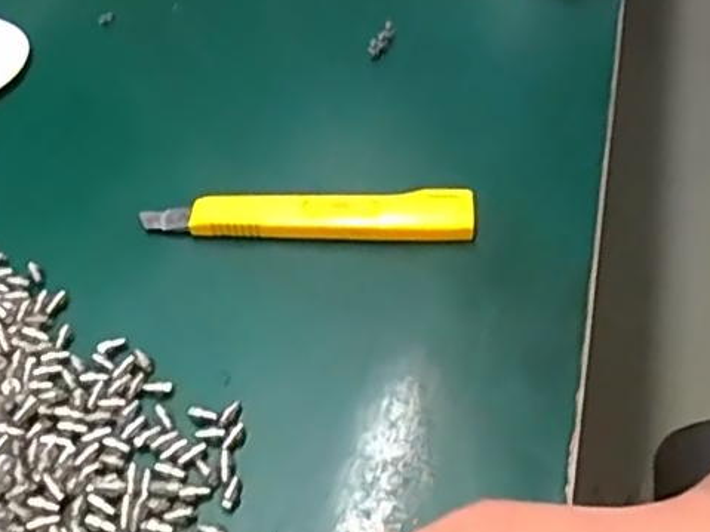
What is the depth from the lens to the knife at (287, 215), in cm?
33.6
